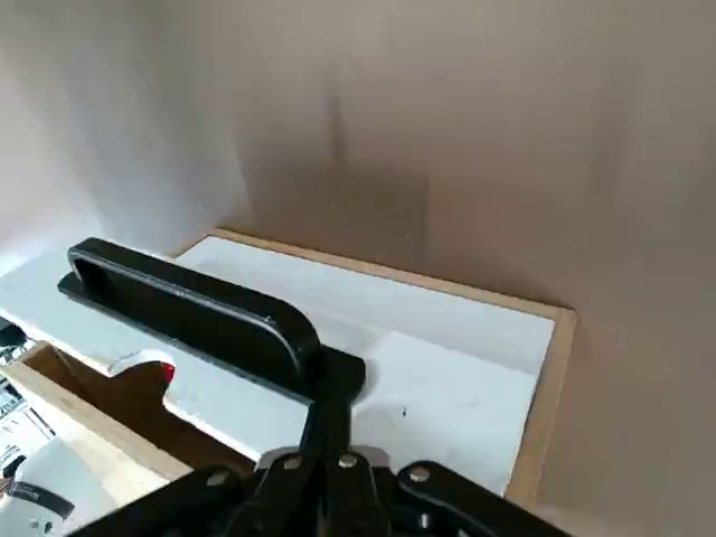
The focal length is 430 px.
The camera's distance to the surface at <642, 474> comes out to 33.4 cm.
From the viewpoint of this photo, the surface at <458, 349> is 25.8 cm away.
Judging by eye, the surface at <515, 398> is 22.1 cm from the camera.
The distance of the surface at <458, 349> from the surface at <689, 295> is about 13.2 cm.
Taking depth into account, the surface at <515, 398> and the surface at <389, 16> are 21.8 cm apart.
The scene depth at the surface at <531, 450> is 21.1 cm.
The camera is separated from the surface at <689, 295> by 24.2 cm.
